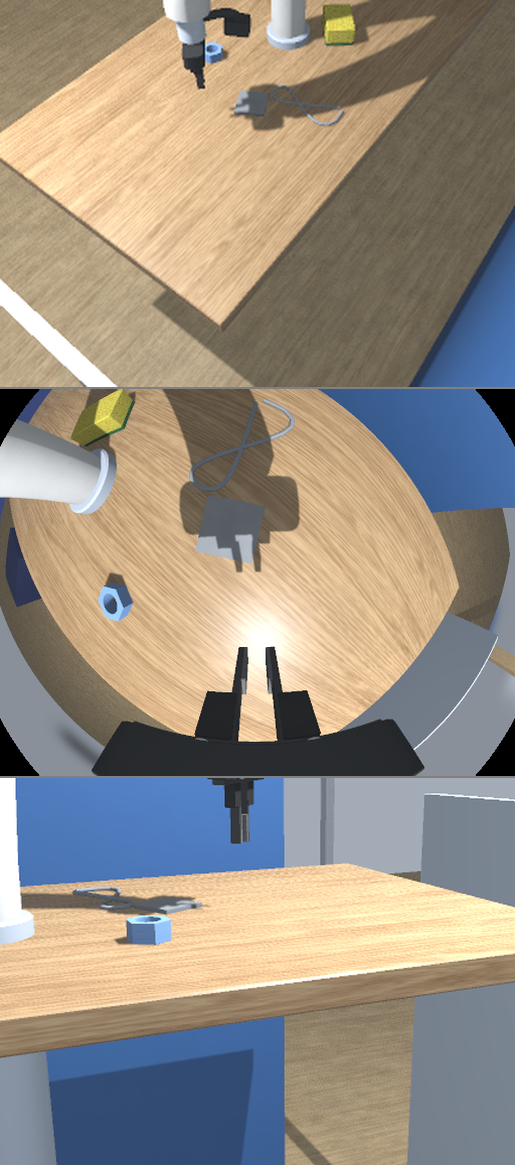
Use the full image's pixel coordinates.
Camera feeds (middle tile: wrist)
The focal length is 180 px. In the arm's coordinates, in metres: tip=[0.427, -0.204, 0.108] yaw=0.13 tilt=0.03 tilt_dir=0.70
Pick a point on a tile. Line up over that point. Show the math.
Tile: at (229, 528)
Where the gripper would land: (254, 612)
Offset right in the image ≈ -0.023 m
Offset up in the image ≈ 0.085 m
Image right, in the arm's axes = (cos(yaw), sin(yaw)) = (cos(0.13), sin(0.13)) = (0.992, 0.130)
Image up, in the arm's axes = (-sin(yaw), cos(yaw)) = (-0.130, 0.992)
Move = offset right · image right + offset up · image up = -0.023 · (0.992, 0.130) + 0.085 · (-0.130, 0.992) = (-0.034, 0.081) m
New position = tip + move = (0.427, -0.204) + (-0.034, 0.081) = (0.393, -0.123) m
Length of the move = √((-0.034)² + 0.081²) = 0.088 m
Already lined up (within 0.02 m)? 0.088 ≥ 0.02, so no
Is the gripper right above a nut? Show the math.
Nut: at (110, 602)
Where the gripper would land: (254, 612)
Offset right in the image ≈ -0.179 m
Offset up in the image ≈ 0.011 m
Image right, in the arm's axes = (cos(yaw), sin(yaw)) = (cos(0.13), sin(0.13)) = (0.992, 0.130)
Image up, in the arm's axes = (-sin(yaw), cos(yaw)) = (-0.130, 0.992)
Move = offset right · image right + offset up · image up = -0.179 · (0.992, 0.130) + 0.011 · (-0.130, 0.992) = (-0.179, -0.012) m
New position = tip + move = (0.427, -0.204) + (-0.179, -0.012) = (0.248, -0.216) m
Length of the move = √((-0.179)² + (-0.012)²) = 0.179 m
Lined up (within 0.02 m)? 0.179 ≥ 0.02, so no
